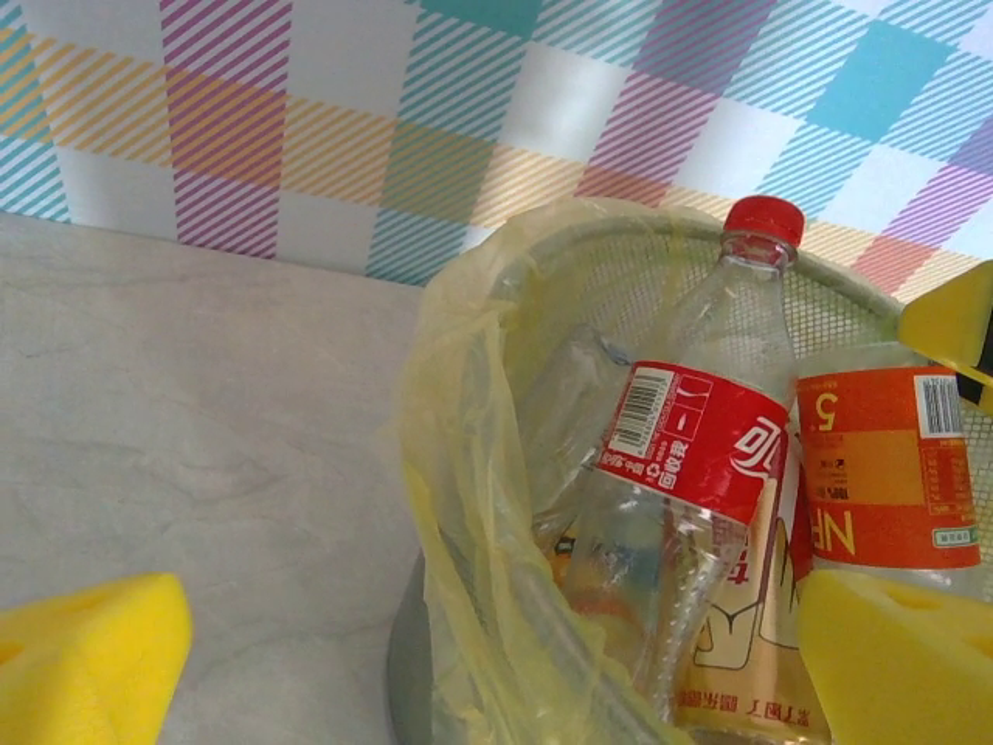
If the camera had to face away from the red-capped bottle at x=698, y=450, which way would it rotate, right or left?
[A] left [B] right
A
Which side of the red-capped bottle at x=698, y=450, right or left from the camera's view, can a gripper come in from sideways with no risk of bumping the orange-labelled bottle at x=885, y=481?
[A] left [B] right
A
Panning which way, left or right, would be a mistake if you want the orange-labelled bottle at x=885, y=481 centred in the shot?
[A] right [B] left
B
